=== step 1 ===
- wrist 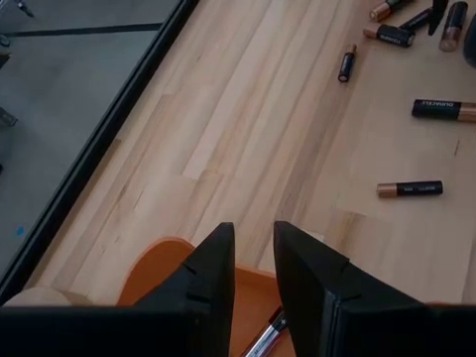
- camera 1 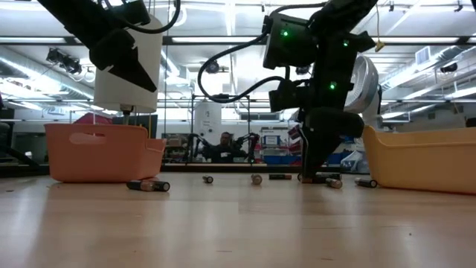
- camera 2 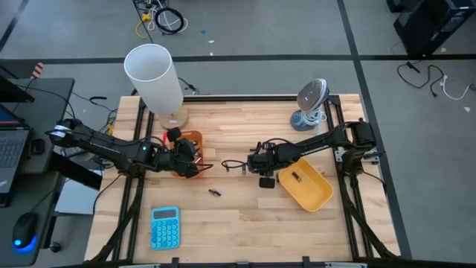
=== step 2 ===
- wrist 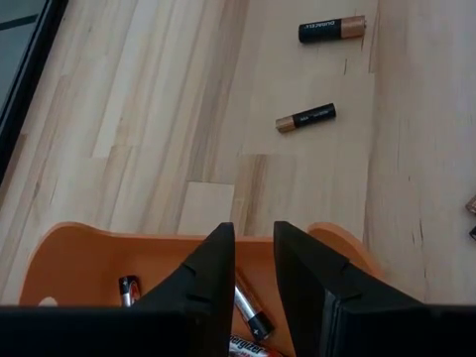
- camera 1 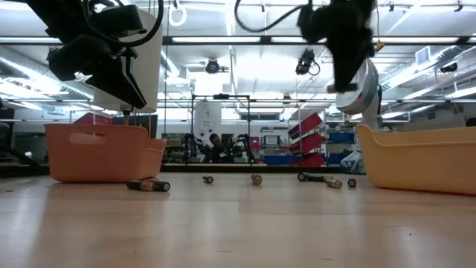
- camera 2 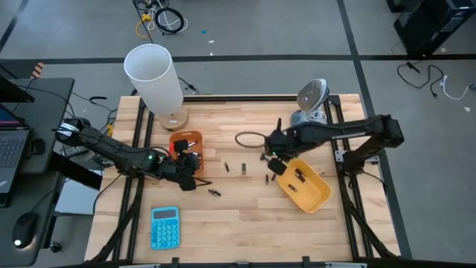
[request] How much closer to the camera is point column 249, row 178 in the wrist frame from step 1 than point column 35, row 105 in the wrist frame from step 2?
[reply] 68 millimeters
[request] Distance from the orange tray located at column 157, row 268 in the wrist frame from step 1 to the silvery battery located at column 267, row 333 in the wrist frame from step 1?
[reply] 89 millimeters
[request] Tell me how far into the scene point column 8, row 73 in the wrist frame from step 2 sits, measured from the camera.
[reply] 2035 millimeters
